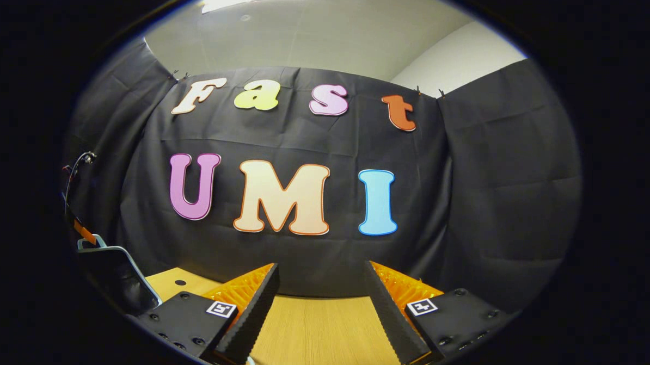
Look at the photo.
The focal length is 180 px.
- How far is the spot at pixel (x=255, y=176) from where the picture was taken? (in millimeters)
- Approximately 630mm.
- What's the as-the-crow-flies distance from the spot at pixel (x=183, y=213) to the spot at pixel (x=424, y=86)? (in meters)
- I'd say 2.323m.
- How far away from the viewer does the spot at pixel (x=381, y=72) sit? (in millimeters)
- Maybe 2016mm.
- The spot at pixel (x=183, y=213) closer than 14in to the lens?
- No.
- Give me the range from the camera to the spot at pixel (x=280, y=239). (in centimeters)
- Roughly 60.0cm.
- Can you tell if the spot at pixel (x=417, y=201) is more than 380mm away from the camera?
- Yes.
